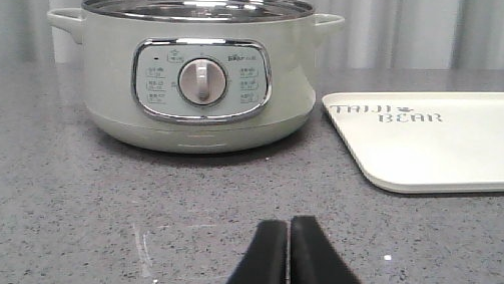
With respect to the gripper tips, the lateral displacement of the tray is 14 cm right.
